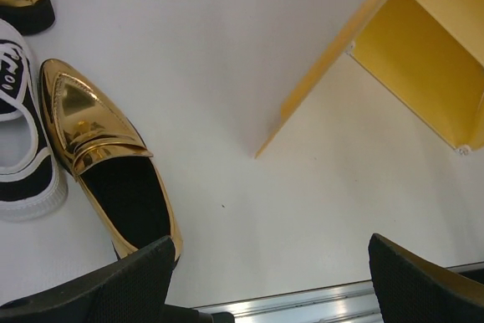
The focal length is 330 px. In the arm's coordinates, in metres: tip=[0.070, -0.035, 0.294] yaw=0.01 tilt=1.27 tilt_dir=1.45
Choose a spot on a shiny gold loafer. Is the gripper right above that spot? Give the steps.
Shiny gold loafer: at (97, 146)
Where the gripper would land: (179, 292)
Gap right in the image ≈ -0.110 m
Gap up in the image ≈ 0.138 m
Image right, in the arm's axes = (cos(yaw), sin(yaw)) = (cos(0.01), sin(0.01)) = (1.000, 0.010)
Image up, in the arm's axes = (-sin(yaw), cos(yaw)) = (-0.010, 1.000)
Move = gap right × image right + gap up × image up = -0.110 × (1.000, 0.010) + 0.138 × (-0.010, 1.000) = (-0.111, 0.137) m
New position = tip + move = (0.070, -0.035) + (-0.111, 0.137) = (-0.041, 0.102) m
Distance to move = √((-0.111)² + 0.137²) = 0.176 m
Lined up (within 0.02 m)? 0.176 ≥ 0.02, so no
